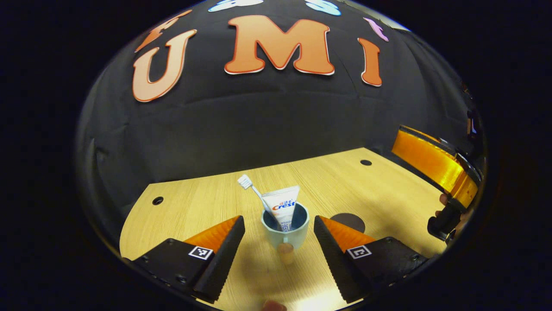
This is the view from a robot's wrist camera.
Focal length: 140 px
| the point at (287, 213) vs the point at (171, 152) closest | The point at (287, 213) |
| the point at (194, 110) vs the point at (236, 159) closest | The point at (194, 110) |
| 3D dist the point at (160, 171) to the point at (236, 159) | 16.3 in |
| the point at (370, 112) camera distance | 22.5 in |
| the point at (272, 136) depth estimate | 21.4 in |
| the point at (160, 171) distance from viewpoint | 19.8 in |
